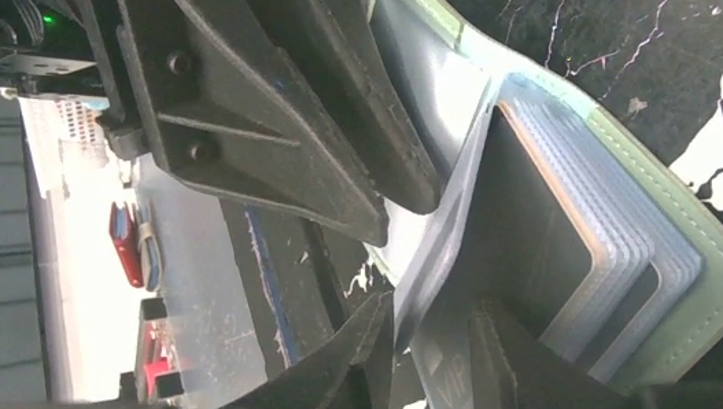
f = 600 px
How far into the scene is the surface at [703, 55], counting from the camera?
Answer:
Somewhere near 11.4 cm.
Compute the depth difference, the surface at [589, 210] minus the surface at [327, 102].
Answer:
Close to -7.2 cm.
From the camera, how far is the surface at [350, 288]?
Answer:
It's roughly 28.1 cm from the lens.
